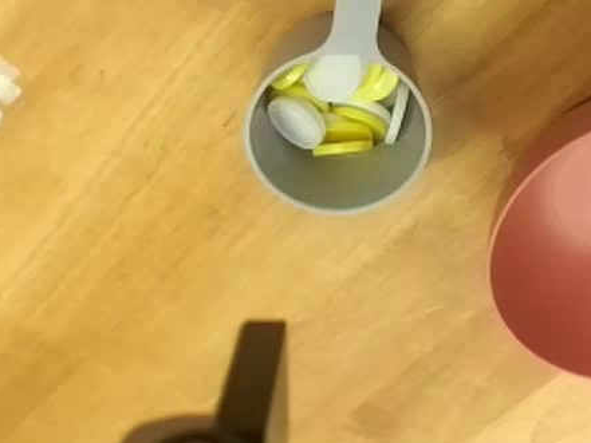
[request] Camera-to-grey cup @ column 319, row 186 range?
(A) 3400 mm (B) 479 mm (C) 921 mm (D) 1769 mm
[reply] B
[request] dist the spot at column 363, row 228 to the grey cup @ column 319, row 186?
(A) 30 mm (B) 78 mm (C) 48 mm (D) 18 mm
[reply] B
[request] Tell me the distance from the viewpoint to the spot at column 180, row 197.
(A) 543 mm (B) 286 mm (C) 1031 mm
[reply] A
